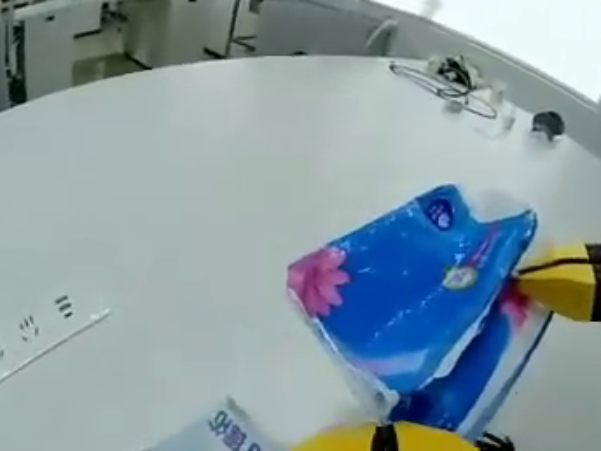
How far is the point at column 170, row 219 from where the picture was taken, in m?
Estimated at 0.383 m.

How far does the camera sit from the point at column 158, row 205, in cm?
Approximately 39.8 cm.

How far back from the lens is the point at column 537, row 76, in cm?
About 156.2 cm.

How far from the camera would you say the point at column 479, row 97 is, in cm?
Its depth is about 120.6 cm.

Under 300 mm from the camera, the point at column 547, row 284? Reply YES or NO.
YES.

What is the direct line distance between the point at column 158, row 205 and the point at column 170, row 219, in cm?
About 3.0 cm apart.

